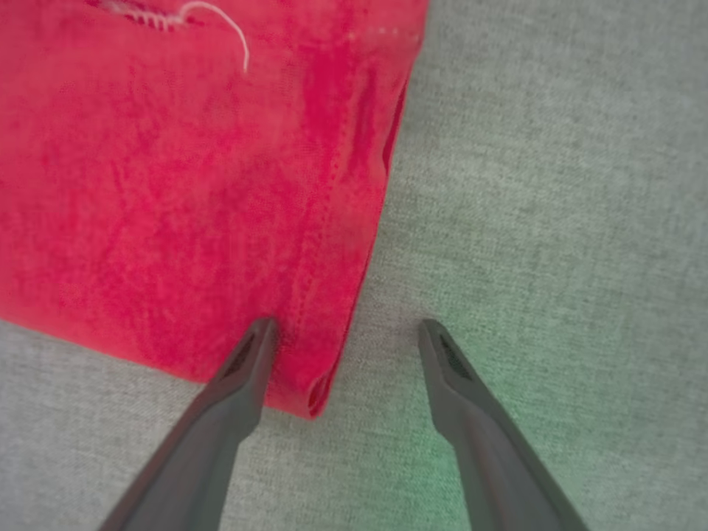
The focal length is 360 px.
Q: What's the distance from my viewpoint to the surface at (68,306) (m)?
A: roughly 0.096 m
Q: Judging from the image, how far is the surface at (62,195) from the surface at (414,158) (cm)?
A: roughly 9.5 cm
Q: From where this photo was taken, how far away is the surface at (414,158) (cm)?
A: roughly 9.9 cm
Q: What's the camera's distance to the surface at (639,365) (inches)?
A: roughly 4.1 in
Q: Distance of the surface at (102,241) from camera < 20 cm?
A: yes
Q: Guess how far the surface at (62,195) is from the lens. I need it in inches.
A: roughly 3.7 in
